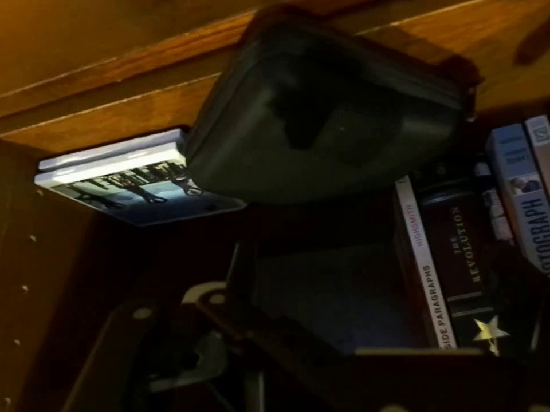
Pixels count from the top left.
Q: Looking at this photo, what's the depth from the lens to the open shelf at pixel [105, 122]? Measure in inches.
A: 9.8
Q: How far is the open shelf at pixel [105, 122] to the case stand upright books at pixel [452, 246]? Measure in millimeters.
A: 235
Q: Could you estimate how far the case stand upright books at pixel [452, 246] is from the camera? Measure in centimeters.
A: 28.3
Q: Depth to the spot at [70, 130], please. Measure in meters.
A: 0.257
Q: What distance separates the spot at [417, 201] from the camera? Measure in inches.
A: 11.9
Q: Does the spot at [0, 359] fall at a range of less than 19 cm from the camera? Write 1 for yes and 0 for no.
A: 0
